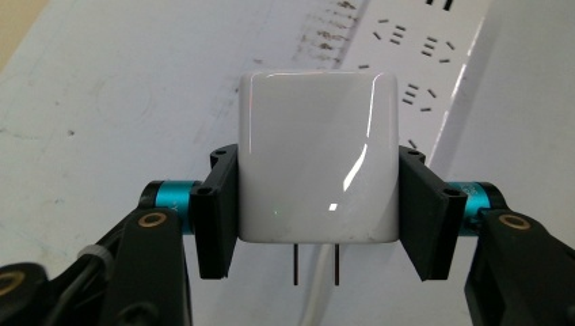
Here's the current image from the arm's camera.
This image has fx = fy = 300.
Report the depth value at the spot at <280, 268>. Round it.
23 cm
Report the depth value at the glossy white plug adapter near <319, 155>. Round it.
7 cm
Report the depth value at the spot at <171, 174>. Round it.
24 cm
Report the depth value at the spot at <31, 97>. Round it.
26 cm
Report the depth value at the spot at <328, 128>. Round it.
8 cm
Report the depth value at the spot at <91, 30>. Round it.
27 cm
